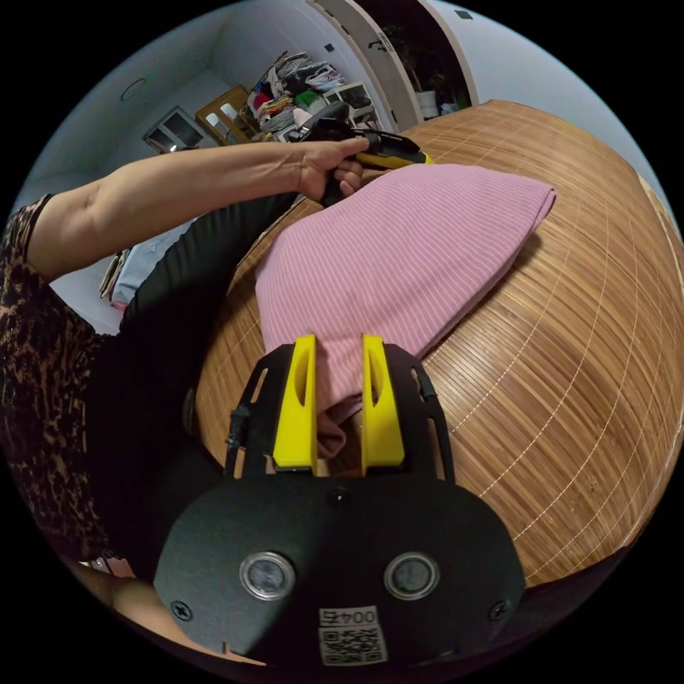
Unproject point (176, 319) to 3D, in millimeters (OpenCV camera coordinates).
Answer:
(-334, -55, 313)

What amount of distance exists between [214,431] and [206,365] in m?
0.14

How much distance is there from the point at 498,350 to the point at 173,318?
507 mm

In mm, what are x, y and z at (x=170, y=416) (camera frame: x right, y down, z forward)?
(-350, 140, 298)

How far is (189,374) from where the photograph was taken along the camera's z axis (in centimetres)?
35.1

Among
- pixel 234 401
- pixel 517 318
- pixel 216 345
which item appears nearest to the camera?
pixel 517 318

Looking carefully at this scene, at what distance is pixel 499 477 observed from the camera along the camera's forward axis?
11.4 cm

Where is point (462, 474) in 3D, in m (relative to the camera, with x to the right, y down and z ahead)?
(0.101, 0.108, 0.131)

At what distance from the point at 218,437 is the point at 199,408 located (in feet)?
0.33

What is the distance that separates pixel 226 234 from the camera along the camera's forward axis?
37.3 centimetres

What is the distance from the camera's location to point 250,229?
1.363 ft

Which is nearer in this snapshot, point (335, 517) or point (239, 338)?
point (335, 517)

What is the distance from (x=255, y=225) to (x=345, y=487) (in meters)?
0.56

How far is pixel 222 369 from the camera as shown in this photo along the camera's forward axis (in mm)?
309

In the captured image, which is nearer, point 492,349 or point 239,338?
point 492,349

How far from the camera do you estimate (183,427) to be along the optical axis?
12.47 inches

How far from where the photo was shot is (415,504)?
4.3cm

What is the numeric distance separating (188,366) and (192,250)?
9.92 inches

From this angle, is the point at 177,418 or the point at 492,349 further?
the point at 177,418

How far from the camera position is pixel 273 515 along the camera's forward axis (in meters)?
0.04

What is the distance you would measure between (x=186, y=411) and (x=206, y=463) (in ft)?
0.45

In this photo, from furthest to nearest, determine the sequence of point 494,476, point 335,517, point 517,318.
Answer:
point 517,318
point 494,476
point 335,517

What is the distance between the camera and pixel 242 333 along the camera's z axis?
1.007ft
